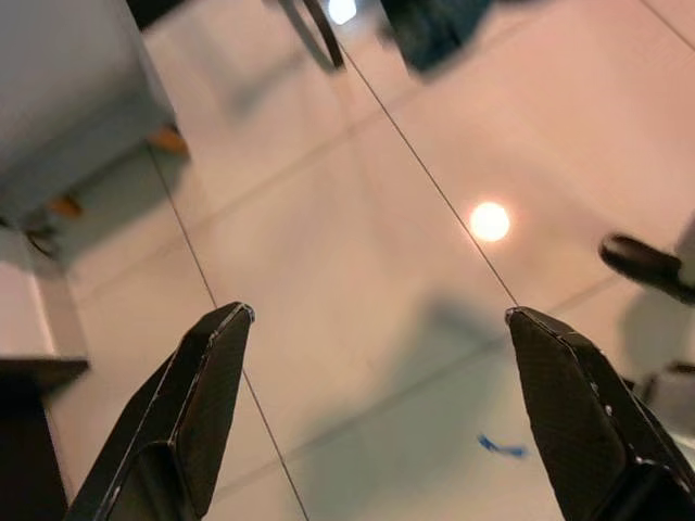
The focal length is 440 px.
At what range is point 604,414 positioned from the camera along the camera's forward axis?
71 mm

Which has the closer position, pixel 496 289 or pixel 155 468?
pixel 155 468

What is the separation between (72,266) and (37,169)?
0.257 metres

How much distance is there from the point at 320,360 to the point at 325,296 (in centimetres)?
12.3

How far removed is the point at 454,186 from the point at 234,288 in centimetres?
48.5

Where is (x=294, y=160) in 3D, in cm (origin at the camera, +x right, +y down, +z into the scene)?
(-11.2, -21.4, 92.9)

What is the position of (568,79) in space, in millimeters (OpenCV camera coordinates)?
(427, -352, 840)

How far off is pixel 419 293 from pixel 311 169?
34.1 centimetres

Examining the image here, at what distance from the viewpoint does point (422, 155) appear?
86.4 cm

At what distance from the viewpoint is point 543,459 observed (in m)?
0.097

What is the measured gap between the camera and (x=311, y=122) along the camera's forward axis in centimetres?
93.6

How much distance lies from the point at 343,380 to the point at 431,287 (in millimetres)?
241

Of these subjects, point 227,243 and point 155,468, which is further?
point 227,243

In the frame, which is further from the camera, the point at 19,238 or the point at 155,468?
the point at 19,238

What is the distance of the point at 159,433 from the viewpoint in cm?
6.7

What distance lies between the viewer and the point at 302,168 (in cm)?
92.1

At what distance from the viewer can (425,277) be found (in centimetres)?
82.4

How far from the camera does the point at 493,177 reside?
0.833 metres

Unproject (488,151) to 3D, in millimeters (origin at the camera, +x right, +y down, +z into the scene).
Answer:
(270, -212, 843)

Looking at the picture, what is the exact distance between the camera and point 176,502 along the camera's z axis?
0.246 feet

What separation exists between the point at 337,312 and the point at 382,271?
0.117m
